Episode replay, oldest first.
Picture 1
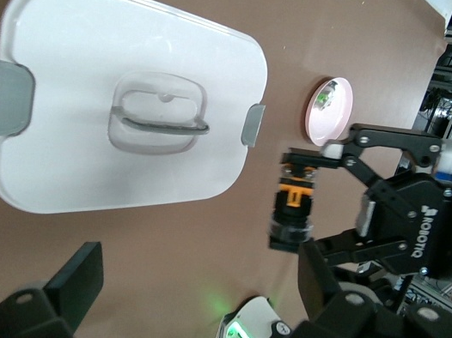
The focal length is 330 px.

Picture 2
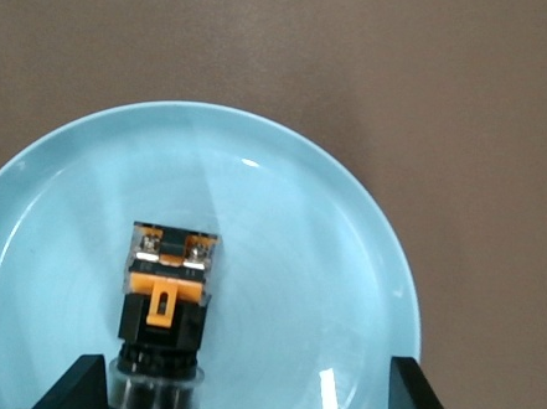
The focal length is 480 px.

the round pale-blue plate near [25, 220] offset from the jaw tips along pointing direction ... 2.8 centimeters
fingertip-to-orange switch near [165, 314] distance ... 3.7 centimeters
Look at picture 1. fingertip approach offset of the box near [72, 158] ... 17.8 centimeters
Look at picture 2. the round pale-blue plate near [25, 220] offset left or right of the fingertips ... left by 8.9 centimeters
